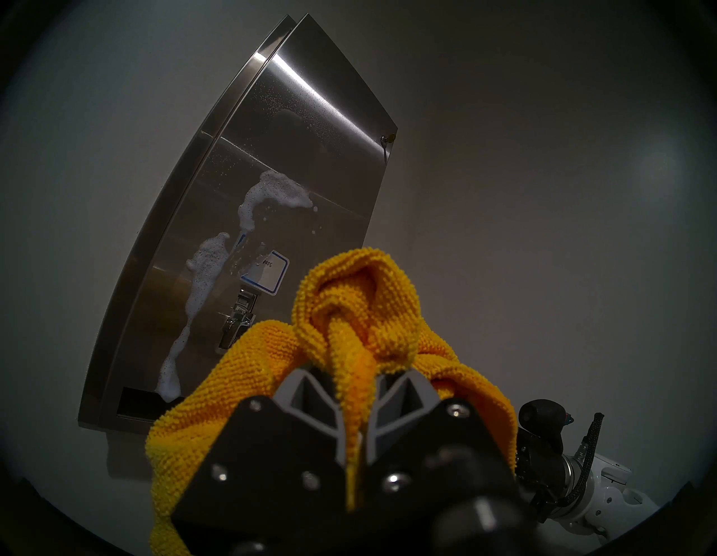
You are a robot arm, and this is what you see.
Depth-wise, of the cloth at (360, 307) and the point at (441, 194), the nearer is the cloth at (360, 307).
Along the camera's viewing axis, the point at (260, 407) is eight centimetres out.
For the point at (564, 342) versus the point at (158, 82), the deeper object is the point at (564, 342).
Straight-line distance, the cloth at (360, 307) to the point at (260, 407): five centimetres.
